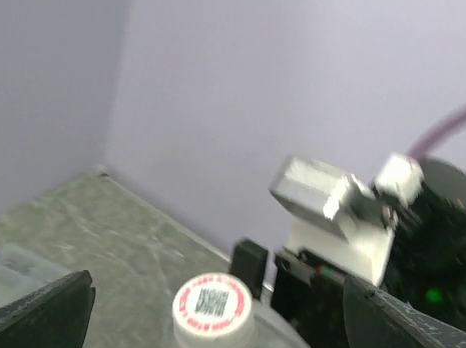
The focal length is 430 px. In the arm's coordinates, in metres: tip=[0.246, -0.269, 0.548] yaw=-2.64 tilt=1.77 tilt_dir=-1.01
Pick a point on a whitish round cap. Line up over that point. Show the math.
Whitish round cap: pixel (212, 300)
Where the gripper would land: (208, 302)
Offset right in the picture ≈ 0.001 m
Offset up in the picture ≈ 0.002 m
Picture right, in the arm's axes = (cos(yaw), sin(yaw)) = (cos(-2.64), sin(-2.64)) = (-0.877, -0.481)
Picture up, in the arm's axes = (-sin(yaw), cos(yaw)) = (0.481, -0.877)
Move = offset right · picture right + offset up · picture up = 0.001 · (-0.877, -0.481) + 0.002 · (0.481, -0.877) = (0.000, -0.002) m
Goal = tip + move = (0.246, -0.269) + (0.000, -0.002) = (0.246, -0.271) m
Distance to move = √(0.000² + (-0.002)²) = 0.002 m
Already lined up (within 0.02 m)? 0.002 < 0.02, so yes
